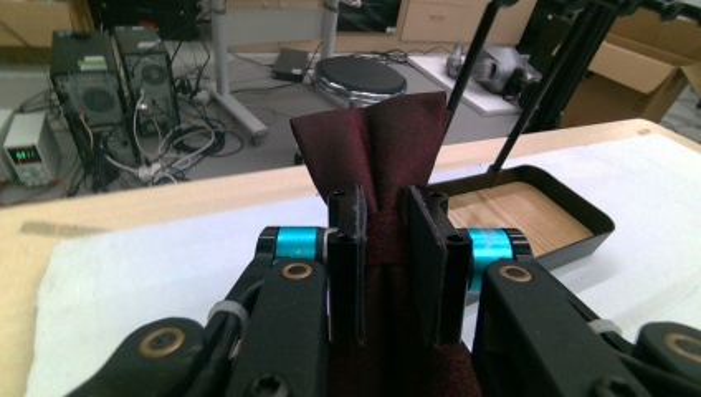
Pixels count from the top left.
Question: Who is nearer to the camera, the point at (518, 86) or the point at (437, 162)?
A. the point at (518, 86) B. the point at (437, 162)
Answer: B

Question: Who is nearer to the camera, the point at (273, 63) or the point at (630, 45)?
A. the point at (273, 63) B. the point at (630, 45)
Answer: B

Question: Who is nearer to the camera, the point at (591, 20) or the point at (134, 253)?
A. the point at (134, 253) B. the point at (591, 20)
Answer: A

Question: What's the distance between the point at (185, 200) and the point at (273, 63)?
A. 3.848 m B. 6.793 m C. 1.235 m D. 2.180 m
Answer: D

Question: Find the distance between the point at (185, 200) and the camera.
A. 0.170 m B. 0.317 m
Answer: B

